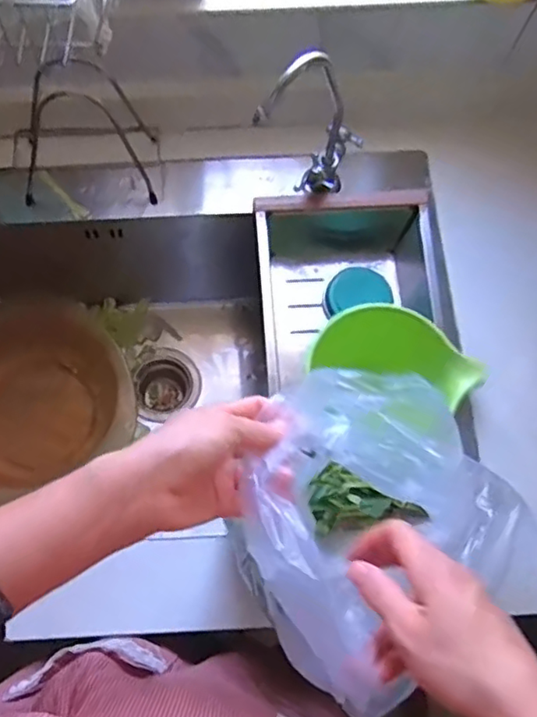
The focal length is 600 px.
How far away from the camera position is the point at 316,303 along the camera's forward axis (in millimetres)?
759

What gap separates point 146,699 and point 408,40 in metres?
0.720

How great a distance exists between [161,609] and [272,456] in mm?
261

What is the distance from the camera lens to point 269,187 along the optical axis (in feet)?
2.593

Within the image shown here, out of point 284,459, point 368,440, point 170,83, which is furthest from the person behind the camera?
point 170,83

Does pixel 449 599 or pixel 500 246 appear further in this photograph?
pixel 500 246

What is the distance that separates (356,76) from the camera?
75.8 cm

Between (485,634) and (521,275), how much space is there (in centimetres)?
69.3

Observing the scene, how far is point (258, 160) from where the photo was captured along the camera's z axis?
774mm

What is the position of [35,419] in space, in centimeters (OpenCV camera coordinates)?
(-34.0, 9.0, 83.6)

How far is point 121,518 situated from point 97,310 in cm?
56.4

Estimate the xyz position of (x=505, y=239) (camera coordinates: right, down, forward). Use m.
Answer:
(0.321, -0.156, 0.914)

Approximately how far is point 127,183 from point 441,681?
1.964 feet

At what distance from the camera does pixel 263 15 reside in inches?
26.70

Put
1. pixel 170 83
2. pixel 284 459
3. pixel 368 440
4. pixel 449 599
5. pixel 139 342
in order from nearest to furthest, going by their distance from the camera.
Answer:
pixel 449 599 < pixel 284 459 < pixel 368 440 < pixel 170 83 < pixel 139 342

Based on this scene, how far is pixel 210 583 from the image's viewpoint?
1.885 ft

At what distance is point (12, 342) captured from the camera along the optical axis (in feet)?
2.617

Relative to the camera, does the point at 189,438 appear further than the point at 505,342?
No

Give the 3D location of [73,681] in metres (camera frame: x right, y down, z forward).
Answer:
(-0.136, 0.226, 0.383)

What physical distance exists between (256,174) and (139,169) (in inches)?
6.03

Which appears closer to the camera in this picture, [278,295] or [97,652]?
[97,652]

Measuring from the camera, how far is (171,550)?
58.6cm

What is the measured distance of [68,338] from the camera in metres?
0.820
